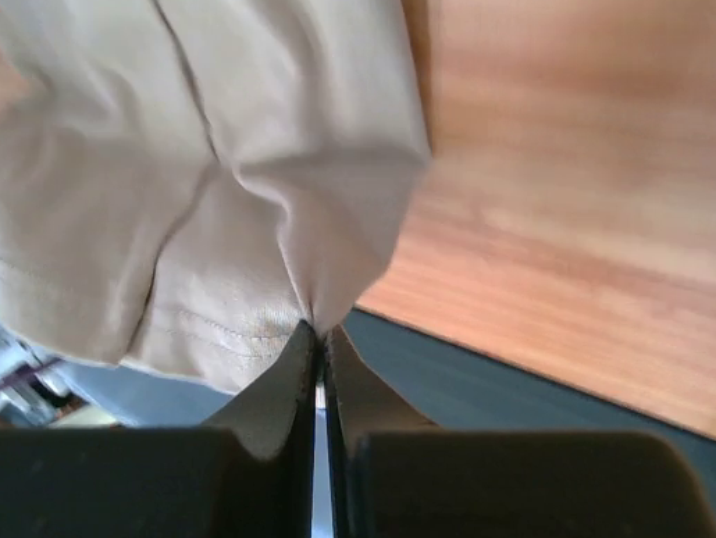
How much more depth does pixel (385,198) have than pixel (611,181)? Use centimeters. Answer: 2.9 cm
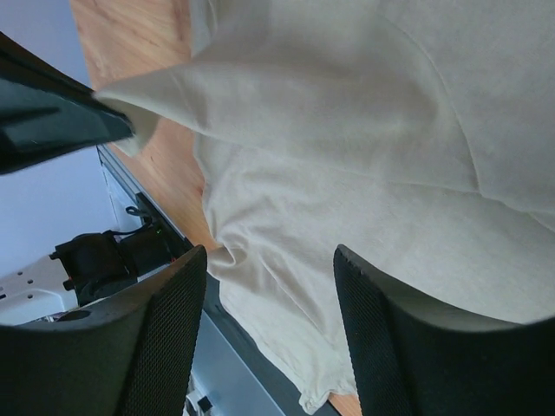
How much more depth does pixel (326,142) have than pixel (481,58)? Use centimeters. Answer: 6.1 cm
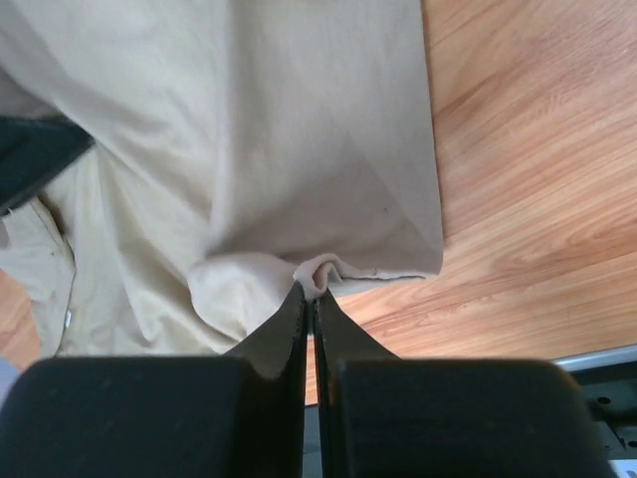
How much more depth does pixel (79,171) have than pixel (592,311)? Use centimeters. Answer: 8.7 cm
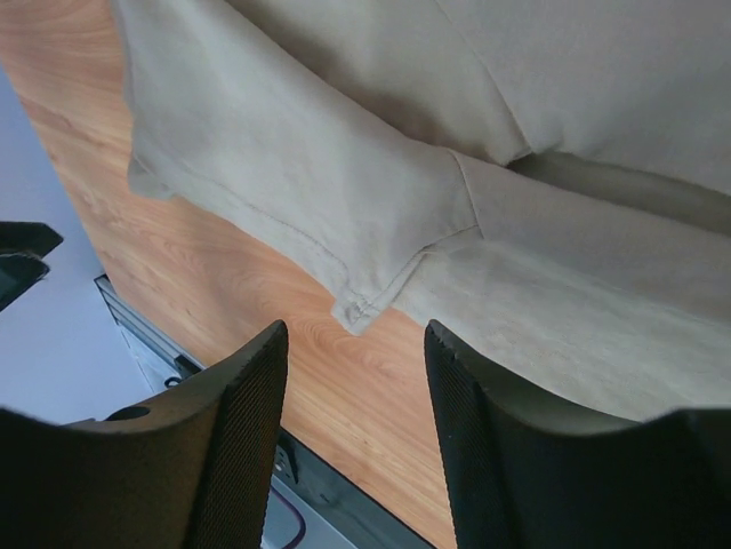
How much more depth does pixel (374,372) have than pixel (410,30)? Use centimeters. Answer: 12.8 cm
